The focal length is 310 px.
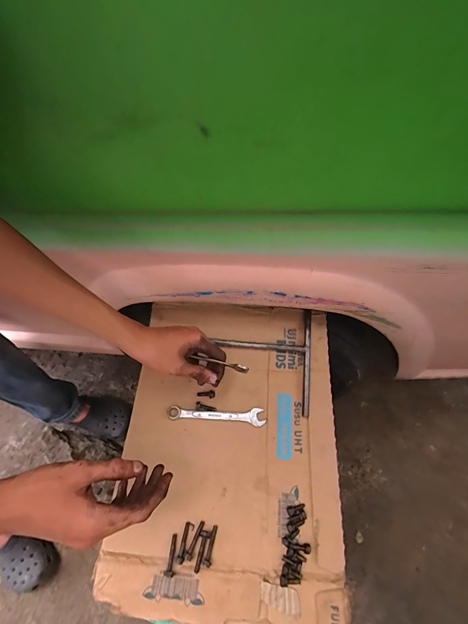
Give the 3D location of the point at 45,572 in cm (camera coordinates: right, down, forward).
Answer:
(-42.8, 59.2, 69.5)

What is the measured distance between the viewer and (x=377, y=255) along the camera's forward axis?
360 millimetres

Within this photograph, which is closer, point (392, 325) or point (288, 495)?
point (288, 495)

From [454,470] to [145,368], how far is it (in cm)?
83.7

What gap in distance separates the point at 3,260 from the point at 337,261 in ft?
1.235

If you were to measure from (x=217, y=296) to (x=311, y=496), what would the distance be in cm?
28.9

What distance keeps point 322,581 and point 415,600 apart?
553mm

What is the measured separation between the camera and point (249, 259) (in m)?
0.395

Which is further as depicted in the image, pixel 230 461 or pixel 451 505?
pixel 451 505

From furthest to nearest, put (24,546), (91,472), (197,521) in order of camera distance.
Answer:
(24,546)
(197,521)
(91,472)

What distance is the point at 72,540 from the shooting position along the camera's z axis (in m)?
0.267

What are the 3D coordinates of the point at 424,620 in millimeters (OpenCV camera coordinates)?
(409, 663, 656)

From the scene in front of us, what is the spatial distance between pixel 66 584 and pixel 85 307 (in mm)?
766

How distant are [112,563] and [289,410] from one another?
11.19 inches

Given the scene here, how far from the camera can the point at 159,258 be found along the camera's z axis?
0.422m

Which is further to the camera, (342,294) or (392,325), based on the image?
(392,325)

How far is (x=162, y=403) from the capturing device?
45.6 centimetres

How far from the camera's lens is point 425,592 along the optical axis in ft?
2.231

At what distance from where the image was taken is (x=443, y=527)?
72.8cm

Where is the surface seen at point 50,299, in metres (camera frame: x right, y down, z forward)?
(-0.213, -0.014, 0.354)

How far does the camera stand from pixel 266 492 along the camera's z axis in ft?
1.293

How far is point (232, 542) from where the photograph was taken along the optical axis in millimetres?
370

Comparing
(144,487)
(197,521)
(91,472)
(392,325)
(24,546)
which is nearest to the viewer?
(91,472)
